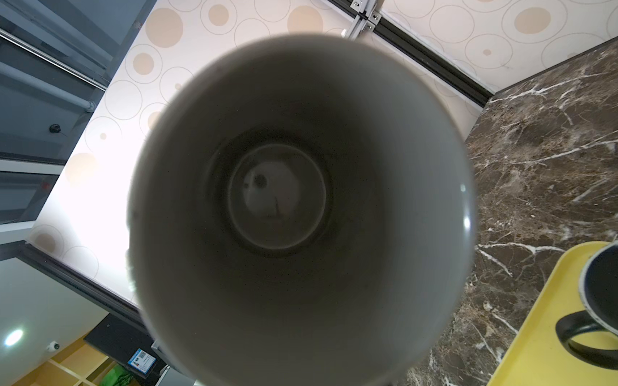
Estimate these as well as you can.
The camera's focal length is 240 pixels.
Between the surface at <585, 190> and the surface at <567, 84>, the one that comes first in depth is the surface at <585, 190>.
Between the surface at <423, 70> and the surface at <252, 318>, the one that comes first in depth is the surface at <252, 318>.
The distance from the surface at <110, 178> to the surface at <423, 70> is 95.8 cm.
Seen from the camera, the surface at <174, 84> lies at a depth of 68.6 cm.
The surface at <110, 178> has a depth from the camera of 67.4 cm.
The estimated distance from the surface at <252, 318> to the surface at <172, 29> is 85.7 cm.
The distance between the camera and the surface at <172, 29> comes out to 68.4 cm.
